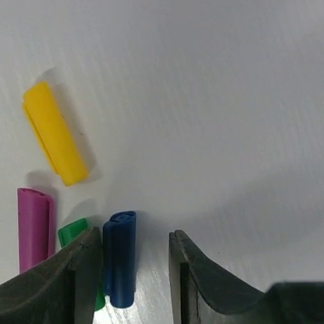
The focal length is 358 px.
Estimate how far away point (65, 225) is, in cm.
15.7
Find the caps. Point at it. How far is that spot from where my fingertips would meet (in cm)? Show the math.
Where the fingertips would meet: pixel (141, 233), depth ≈ 14.9 cm
Caps: pixel (35, 228), depth ≈ 15.0 cm
Forward = object depth − fingertip depth = 15.0 − 14.9 = 0.1 cm
Right of the fingertips ≈ -4.5 cm
Down from the fingertips ≈ -0.2 cm
Total distance = √(forward² + right² + down²) = √(0.1² + (-4.5)² + (-0.2)²) = 4.5 cm
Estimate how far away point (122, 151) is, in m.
0.151
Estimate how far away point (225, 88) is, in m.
0.145
